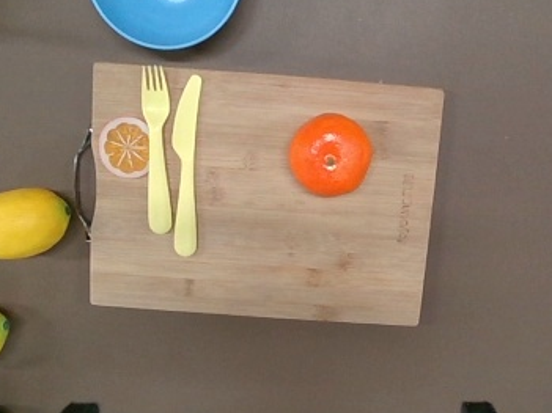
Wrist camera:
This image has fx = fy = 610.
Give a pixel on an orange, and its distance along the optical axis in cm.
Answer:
(332,154), 52.8 centimetres
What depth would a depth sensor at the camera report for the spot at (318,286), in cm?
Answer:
60.9 centimetres
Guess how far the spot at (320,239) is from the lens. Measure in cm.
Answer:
59.9 centimetres
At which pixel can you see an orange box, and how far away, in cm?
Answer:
I don't see the orange box anywhere in the frame.
